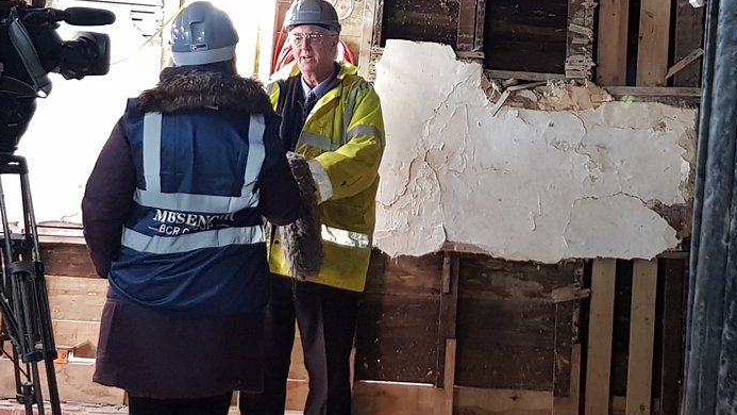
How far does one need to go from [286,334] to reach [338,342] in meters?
0.21

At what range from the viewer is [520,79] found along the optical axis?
12.8ft

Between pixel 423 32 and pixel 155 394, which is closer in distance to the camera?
pixel 155 394

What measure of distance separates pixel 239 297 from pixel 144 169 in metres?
0.42

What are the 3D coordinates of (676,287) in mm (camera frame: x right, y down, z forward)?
(1360, 355, 3872)

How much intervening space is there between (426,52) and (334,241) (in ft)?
3.48

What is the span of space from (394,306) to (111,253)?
185 cm

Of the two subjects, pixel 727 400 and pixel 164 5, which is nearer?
pixel 727 400

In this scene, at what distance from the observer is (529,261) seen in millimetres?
3969

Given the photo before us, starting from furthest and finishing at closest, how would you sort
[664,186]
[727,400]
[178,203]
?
[664,186] → [178,203] → [727,400]

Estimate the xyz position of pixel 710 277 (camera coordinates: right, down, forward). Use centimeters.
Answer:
(57, 12, 147)

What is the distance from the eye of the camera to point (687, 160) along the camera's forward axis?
3.75 metres

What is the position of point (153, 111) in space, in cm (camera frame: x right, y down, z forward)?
(-56, -25, 244)

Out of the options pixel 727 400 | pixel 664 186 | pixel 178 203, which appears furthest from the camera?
pixel 664 186

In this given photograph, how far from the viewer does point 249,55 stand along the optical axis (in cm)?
415

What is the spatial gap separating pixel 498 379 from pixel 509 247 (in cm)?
62

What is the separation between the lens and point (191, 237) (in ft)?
8.02

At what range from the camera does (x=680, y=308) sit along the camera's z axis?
385 centimetres

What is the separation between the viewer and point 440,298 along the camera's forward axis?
408 centimetres

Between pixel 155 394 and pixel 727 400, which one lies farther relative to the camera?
pixel 155 394

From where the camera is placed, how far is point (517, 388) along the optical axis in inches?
159

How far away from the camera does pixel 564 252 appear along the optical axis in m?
3.87

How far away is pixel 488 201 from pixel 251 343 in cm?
166
